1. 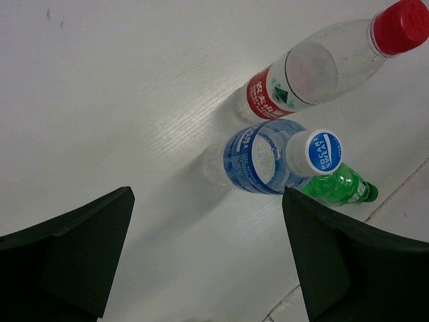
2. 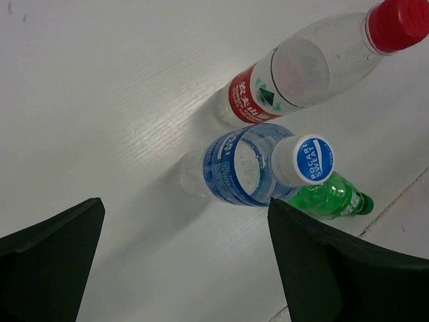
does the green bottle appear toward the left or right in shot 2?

Right.

